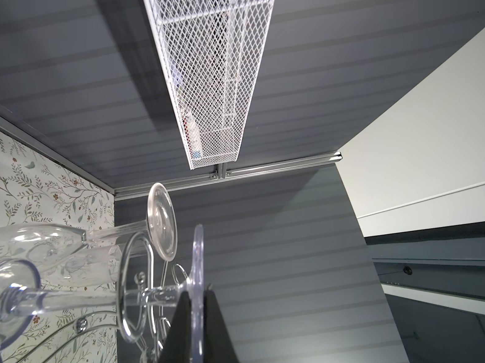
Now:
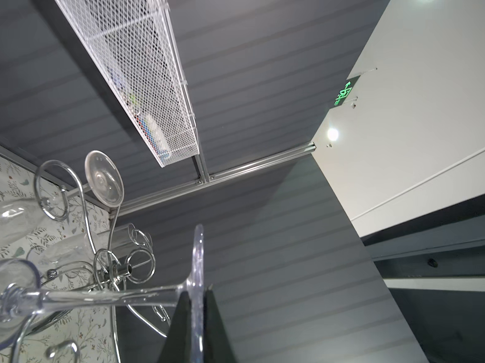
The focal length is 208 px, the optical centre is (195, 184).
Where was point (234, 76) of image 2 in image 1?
[290, 77]
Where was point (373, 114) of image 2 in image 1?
[389, 122]
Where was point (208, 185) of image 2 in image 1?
[223, 180]
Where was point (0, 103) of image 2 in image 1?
[8, 70]
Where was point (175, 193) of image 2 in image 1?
[186, 184]
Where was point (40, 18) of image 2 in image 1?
out of view
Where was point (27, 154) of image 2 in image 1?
[33, 130]
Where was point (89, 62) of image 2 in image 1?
[128, 37]
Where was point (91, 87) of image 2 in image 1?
[123, 67]
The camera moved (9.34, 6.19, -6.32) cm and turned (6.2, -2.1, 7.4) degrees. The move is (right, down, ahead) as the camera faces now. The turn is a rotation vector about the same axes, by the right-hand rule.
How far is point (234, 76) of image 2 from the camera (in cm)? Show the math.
In image 1: (290, 77)
Lens distortion: small, but non-square pixels can throw off triangulation
Depth by eye ≈ 51.4 cm
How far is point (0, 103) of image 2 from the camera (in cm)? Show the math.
In image 1: (8, 70)
Lens distortion: small, but non-square pixels can throw off triangulation
Depth by eye ≈ 43.2 cm
